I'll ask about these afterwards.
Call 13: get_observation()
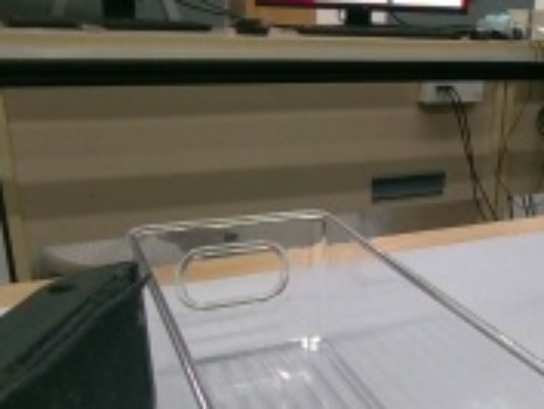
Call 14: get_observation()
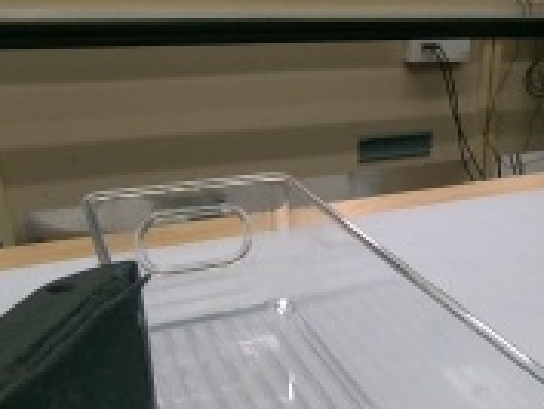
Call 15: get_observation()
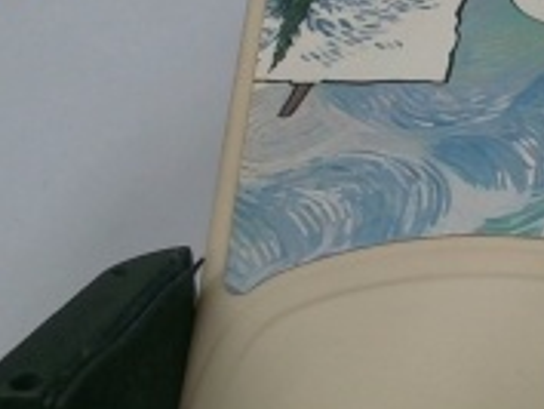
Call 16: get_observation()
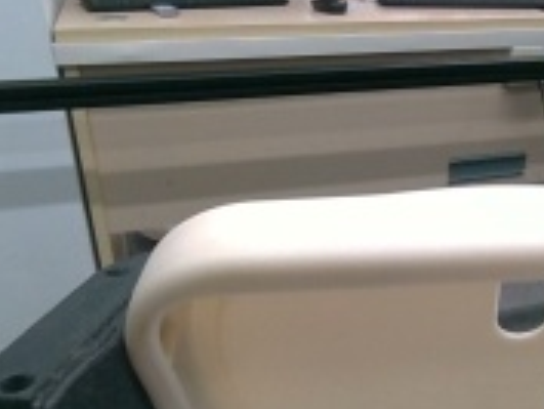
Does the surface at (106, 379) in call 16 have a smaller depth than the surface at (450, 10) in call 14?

Yes.

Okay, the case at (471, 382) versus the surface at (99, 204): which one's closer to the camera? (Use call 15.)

The case at (471, 382).

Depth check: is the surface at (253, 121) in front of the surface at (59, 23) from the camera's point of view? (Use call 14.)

No.

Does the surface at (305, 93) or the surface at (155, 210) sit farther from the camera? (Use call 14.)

The surface at (305, 93).

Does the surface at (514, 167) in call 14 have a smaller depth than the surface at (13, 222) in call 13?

No.

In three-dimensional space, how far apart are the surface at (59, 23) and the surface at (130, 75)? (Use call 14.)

36 centimeters.

